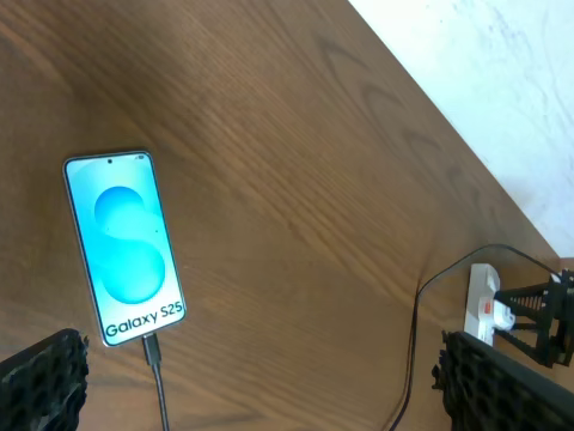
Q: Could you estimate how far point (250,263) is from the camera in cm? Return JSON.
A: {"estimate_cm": 38.6}
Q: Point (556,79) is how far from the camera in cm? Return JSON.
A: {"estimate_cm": 57.9}
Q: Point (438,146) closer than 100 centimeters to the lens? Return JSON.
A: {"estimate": true}
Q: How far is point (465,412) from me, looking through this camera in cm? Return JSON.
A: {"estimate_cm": 8.8}
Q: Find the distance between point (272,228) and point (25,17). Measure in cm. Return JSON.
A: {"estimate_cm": 27.6}
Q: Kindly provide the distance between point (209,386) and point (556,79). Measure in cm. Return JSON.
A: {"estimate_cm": 61.9}
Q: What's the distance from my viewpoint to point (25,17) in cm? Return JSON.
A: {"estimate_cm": 27.5}
